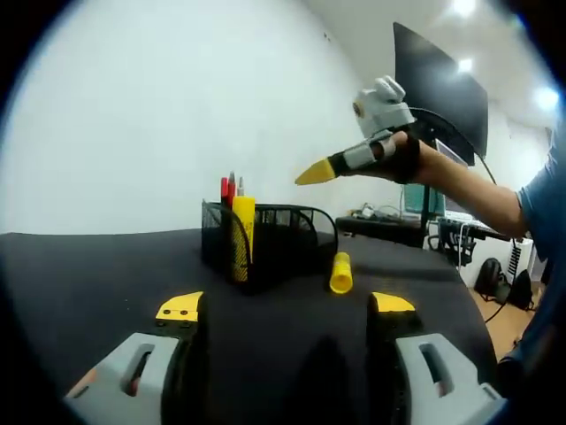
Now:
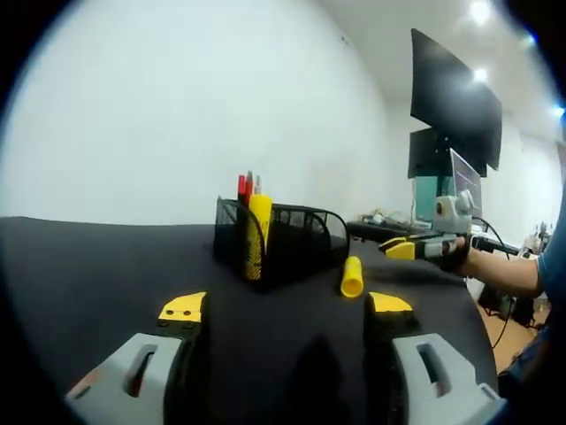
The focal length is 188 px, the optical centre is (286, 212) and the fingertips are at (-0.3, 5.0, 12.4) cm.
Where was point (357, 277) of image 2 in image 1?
[346, 273]
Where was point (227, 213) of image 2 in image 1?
[212, 216]
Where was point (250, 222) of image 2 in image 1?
[234, 224]
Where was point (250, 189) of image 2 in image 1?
[233, 191]
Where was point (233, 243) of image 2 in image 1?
[219, 246]
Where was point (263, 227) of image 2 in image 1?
[247, 229]
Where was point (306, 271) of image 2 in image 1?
[294, 269]
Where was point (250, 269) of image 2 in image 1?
[237, 271]
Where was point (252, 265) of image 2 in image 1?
[239, 266]
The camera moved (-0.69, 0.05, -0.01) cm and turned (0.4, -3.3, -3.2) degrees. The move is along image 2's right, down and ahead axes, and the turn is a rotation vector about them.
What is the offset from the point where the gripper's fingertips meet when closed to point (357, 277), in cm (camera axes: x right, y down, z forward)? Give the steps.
Match in image 1: (346, 273)
Lens distortion: small
With the camera's turn undone = (346, 273) rotated by (-0.4, 3.3, 3.2) degrees = (355, 279)
Disparity in x = 355 - 357 = -2 px, too small to triangulate
Depth by eye ≈ 22.3 cm
Right of the camera ≈ 9.3 cm
Down from the camera ≈ 8.5 cm
From the fingertips = (right, down, depth) - fingertips = (9.3, 8.5, 22.3) - (-0.3, 5.0, 12.4) = (9.6, 3.5, 9.9) cm
Between the fingers? no
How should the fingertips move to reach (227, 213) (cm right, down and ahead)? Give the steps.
Match in image 1: (212, 216)
Lens distortion: small
With the camera's turn undone = (212, 216) rotated by (-0.4, 3.3, 3.2) degrees = (224, 213)
Disparity in x = 224 - 227 = -3 px, too small to triangulate
Depth by eye ≈ 26.9 cm
Right of the camera ≈ -8.8 cm
Down from the camera ≈ 0.1 cm
From the fingertips = (right, down, depth) - fingertips = (-8.8, 0.1, 26.9) - (-0.3, 5.0, 12.4) = (-8.5, -4.9, 14.5) cm
Between the fingers? no
